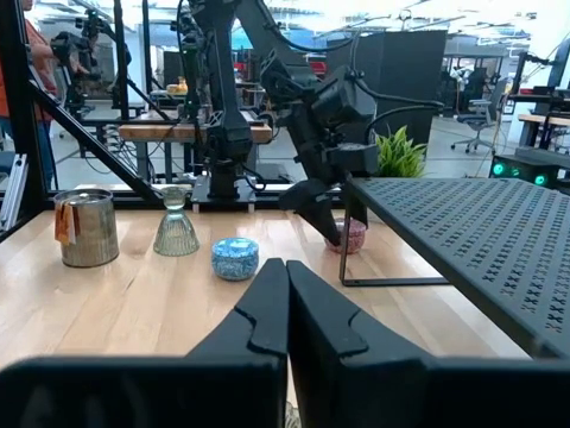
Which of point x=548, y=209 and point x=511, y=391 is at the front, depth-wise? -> point x=511, y=391
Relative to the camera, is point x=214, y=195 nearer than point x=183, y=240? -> no
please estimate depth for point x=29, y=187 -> 26.6 inches
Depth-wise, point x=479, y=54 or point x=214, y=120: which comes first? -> point x=214, y=120
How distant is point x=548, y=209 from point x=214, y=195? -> 21.1 inches
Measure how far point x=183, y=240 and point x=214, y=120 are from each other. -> 10.6 inches
